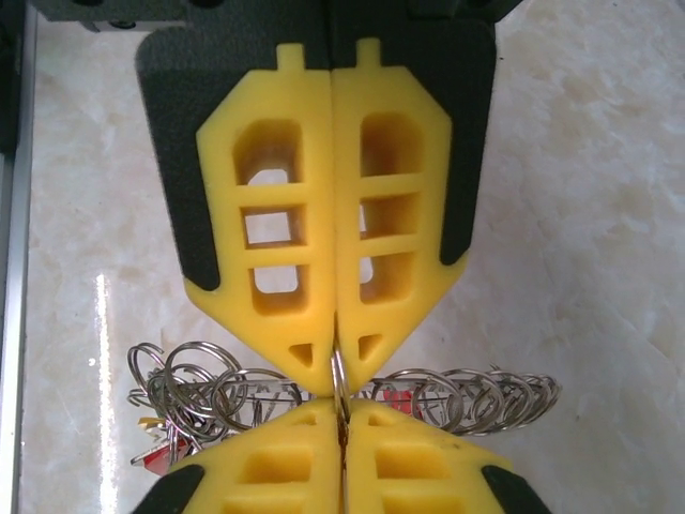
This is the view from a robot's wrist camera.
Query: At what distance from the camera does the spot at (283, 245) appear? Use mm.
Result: The depth is 71 mm.
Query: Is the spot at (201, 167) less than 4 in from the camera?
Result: yes
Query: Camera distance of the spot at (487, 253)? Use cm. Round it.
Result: About 34 cm.
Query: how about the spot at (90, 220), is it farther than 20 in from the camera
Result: no
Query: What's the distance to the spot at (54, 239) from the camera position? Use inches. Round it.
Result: About 12 in.
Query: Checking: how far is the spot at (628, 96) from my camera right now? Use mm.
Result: 432 mm or so.
